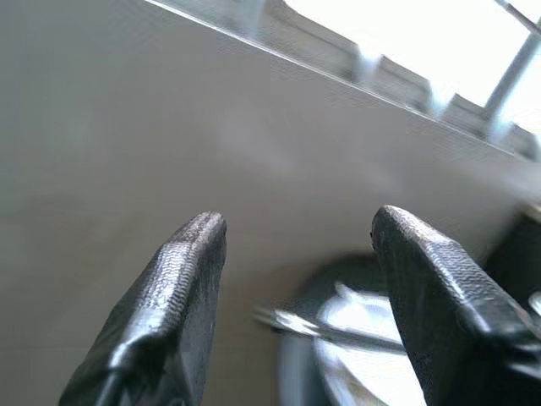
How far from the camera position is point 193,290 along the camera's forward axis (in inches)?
2.57

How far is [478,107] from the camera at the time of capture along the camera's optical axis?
70.3 cm

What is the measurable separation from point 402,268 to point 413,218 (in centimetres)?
1.4

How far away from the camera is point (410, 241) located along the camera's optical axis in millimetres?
77

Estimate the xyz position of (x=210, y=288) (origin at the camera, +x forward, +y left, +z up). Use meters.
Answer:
(0.082, 0.014, -0.021)

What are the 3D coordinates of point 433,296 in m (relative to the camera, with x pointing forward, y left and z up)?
(0.066, -0.032, -0.019)

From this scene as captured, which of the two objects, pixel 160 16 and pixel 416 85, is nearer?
pixel 160 16

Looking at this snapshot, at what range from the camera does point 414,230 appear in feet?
0.26

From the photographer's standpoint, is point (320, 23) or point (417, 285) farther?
point (320, 23)

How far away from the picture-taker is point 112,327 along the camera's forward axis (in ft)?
0.19

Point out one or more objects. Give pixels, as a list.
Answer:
- round glass lid [371,355]

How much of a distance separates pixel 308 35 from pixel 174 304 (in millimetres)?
517

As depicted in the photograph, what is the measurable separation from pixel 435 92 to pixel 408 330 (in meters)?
0.68

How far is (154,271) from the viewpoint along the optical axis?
0.07 m

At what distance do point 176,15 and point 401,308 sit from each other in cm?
38.3

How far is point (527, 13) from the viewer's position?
0.60 metres

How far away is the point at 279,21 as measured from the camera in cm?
48.1

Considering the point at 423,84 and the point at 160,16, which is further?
the point at 423,84
